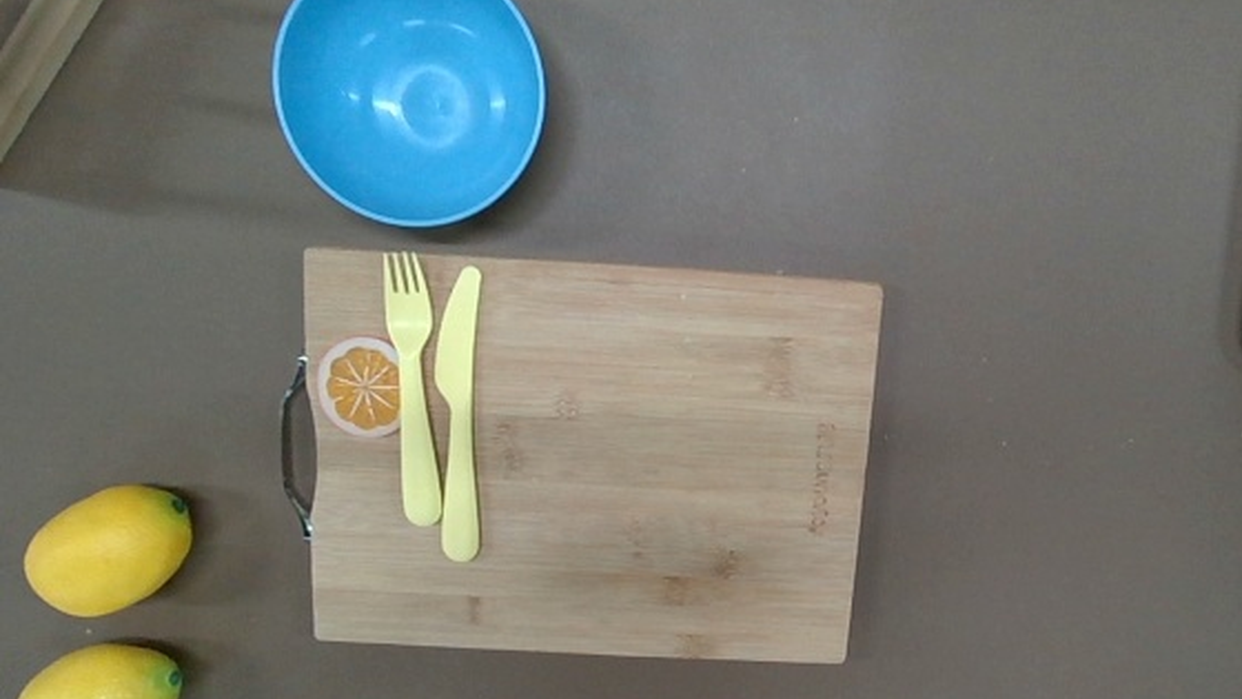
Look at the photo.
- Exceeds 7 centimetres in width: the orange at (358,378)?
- No.
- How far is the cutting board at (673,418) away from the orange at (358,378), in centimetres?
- ~18.1 centimetres
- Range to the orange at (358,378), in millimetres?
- Somewhere near 488 millimetres.
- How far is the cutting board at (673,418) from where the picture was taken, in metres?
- I'd estimate 0.505 metres.
